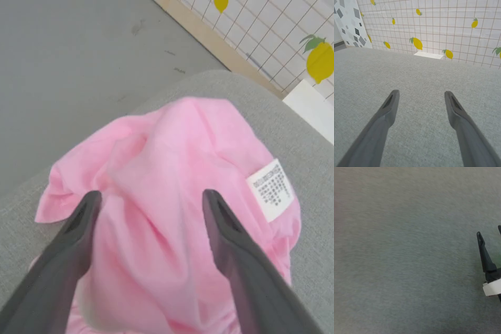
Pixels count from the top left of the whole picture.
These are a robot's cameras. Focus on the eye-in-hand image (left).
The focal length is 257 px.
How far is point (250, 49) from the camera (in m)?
0.766
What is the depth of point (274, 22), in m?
0.675
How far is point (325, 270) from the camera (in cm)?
20.5
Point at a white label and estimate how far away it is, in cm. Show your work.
Pixel: (271, 190)
Edges: (261, 169), (283, 212)
Span in pixels = sqrt((283 - 261)^2 + (212 - 169)^2) = 48 px
Physical span ≈ 2.4 cm
Distance from the camera = focal length * physical span / span in pixels = 257 * 2.4 / 48 = 12.8 cm
